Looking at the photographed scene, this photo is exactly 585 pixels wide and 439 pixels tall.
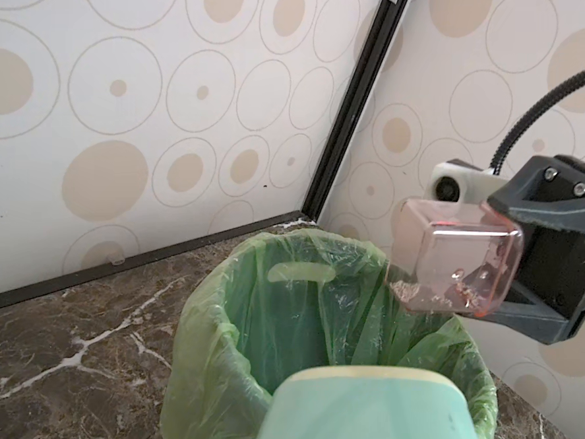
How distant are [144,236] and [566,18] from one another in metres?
0.672

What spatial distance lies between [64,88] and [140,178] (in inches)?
5.78

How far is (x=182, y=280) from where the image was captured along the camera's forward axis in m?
0.639

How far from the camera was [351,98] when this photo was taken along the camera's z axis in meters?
0.844

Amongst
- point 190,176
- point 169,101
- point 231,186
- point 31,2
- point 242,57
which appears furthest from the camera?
point 231,186

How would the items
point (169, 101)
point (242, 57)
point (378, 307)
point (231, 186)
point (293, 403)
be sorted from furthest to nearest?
1. point (231, 186)
2. point (242, 57)
3. point (169, 101)
4. point (378, 307)
5. point (293, 403)

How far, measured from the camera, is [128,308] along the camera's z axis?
56.9 centimetres

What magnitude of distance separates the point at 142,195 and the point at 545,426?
27.02 inches

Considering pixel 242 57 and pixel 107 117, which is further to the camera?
pixel 242 57

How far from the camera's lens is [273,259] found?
1.121ft

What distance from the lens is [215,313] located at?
251mm

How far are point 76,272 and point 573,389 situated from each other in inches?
30.75

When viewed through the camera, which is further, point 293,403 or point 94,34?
point 94,34

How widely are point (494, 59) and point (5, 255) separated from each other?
2.310 feet

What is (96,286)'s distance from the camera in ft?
1.917

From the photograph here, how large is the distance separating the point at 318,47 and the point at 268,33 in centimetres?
11.0

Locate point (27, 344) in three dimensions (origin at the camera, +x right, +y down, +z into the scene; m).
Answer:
(-0.266, 0.124, 0.491)

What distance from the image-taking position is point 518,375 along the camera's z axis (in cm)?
72.8

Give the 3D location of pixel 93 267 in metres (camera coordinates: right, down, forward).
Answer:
(-0.254, 0.064, 0.629)

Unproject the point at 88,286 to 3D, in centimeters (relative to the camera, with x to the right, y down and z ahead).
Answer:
(-24.2, 8.1, 58.0)

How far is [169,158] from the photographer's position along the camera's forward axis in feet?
2.106

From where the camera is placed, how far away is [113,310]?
0.561 metres

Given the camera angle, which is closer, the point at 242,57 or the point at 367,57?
the point at 242,57
